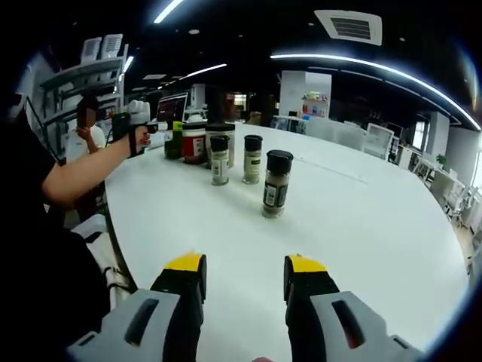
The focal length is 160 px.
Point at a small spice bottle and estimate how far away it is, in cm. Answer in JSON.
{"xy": [280, 160], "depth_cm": 21.9}
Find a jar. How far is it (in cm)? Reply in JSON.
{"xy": [193, 131], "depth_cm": 42.6}
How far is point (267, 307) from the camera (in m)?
0.13
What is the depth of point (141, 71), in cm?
334.0
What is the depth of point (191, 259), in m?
0.09
